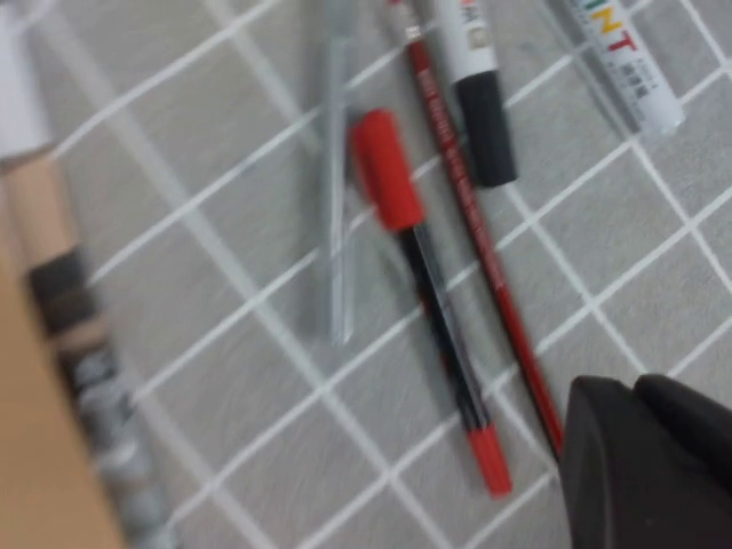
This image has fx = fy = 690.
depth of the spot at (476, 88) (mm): 237
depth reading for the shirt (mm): No shirt in view
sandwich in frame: 0
